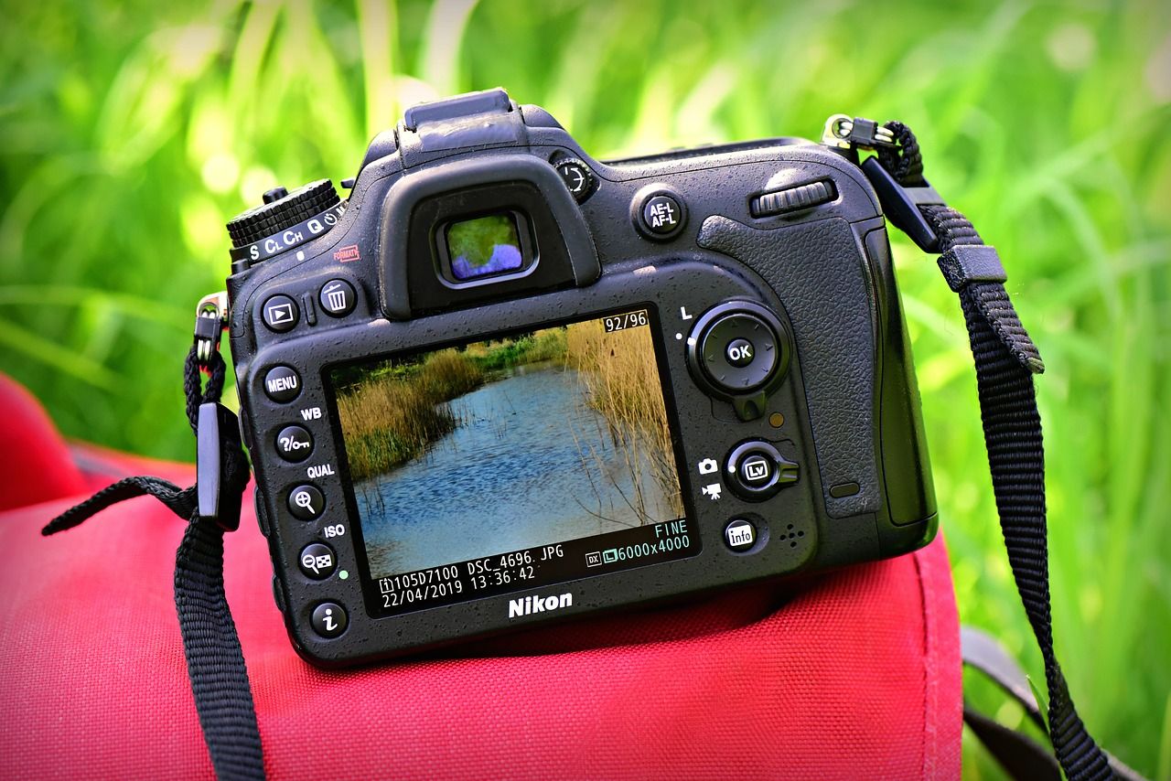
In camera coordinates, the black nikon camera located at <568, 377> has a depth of 32.1 cm.
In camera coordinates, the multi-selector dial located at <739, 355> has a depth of 32.1 cm.
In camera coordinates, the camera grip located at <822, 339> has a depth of 32.7 cm.
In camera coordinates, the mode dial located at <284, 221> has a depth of 32.6 cm.
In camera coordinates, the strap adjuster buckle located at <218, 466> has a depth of 33.0 cm.
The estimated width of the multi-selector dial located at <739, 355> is 2.0 cm.
